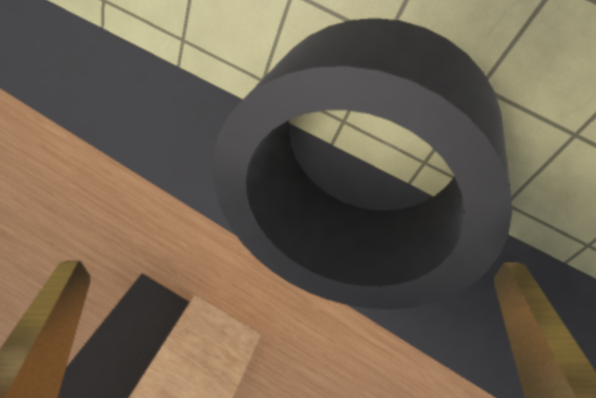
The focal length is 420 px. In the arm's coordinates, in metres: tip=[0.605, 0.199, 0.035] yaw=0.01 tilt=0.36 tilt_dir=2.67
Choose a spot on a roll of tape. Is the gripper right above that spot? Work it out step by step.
Roll of tape: pixel (338, 231)
Where the gripper would land: (363, 108)
Gap right in the image ≈ -0.002 m
Gap up in the image ≈ -0.052 m
Image right, in the arm's axes = (cos(yaw), sin(yaw)) = (cos(0.01), sin(0.01)) = (1.000, 0.010)
Image up, in the arm's axes = (-sin(yaw), cos(yaw)) = (-0.010, 1.000)
Move = gap right × image right + gap up × image up = -0.002 × (1.000, 0.010) + (-0.052) × (-0.010, 1.000) = (-0.001, -0.052) m
Target = tip + move = (0.605, 0.199) + (-0.001, -0.052) = (0.604, 0.147) m
Distance to move = √((-0.001)² + (-0.052)²) = 0.052 m
Lined up (within 0.02 m)? 0.052 ≥ 0.02, so no
